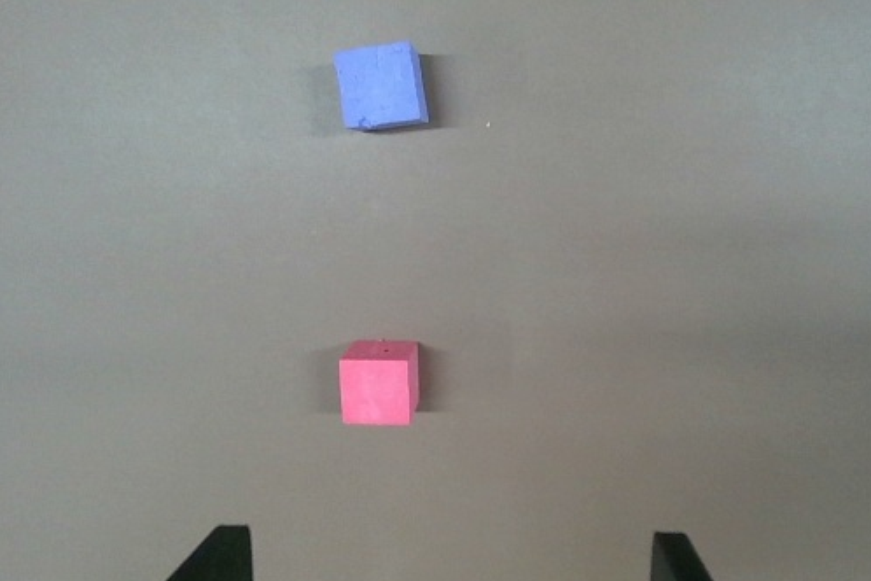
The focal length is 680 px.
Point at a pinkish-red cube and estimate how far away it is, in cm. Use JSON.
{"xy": [378, 371], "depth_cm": 57.8}
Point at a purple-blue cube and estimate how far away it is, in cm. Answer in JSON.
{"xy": [378, 77], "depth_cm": 52.8}
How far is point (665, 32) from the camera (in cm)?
56.8
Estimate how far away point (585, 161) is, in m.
0.59
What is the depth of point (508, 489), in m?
0.66
